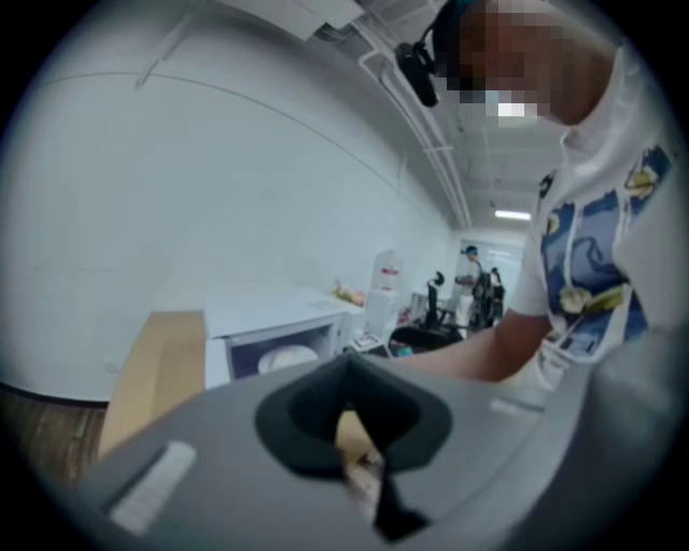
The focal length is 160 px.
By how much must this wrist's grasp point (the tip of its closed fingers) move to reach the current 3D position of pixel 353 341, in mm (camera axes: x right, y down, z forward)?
(10, 108, 268)

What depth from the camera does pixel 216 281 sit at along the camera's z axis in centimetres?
82.3

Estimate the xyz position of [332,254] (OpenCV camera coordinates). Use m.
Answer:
(-0.124, -0.185, 1.429)

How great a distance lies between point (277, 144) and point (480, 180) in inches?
196.08

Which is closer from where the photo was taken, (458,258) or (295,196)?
(295,196)

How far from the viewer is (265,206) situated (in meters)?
0.965

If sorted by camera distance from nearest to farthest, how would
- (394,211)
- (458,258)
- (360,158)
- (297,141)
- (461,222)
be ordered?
1. (297,141)
2. (360,158)
3. (394,211)
4. (461,222)
5. (458,258)

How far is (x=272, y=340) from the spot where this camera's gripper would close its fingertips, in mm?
584

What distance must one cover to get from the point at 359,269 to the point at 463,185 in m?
3.676

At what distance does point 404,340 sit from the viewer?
1068 mm

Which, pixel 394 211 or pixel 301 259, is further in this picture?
pixel 394 211

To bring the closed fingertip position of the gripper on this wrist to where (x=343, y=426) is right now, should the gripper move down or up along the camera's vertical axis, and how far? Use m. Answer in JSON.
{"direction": "down", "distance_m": 0.336}

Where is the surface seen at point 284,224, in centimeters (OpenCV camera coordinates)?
(-43.3, -36.1, 108.2)

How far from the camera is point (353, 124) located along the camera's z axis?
1.328m

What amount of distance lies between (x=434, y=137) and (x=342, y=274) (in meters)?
2.129

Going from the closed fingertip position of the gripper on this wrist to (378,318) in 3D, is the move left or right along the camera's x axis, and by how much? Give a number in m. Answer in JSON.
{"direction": "right", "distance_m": 0.353}

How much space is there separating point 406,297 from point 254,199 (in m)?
2.584

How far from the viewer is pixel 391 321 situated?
180.9 centimetres

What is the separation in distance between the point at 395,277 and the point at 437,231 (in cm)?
254.6

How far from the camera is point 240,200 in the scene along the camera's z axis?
849mm

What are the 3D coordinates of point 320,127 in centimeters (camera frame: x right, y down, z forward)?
(-22.0, -126.7, 109.8)

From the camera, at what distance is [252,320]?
1.026 feet

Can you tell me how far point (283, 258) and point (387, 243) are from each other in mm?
1355

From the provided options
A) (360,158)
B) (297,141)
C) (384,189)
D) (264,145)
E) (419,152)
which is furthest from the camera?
(419,152)

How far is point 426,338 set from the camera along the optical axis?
3.279 feet

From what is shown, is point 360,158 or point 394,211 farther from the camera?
point 394,211

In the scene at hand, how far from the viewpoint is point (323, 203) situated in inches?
50.34
